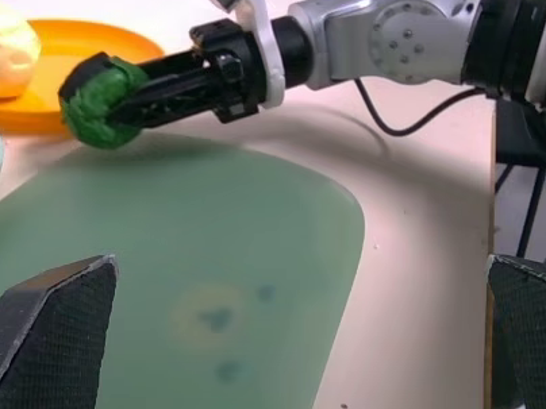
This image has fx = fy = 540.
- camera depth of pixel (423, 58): 14 inches
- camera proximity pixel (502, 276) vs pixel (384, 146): Pixel (502, 276)
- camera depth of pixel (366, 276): 12 inches
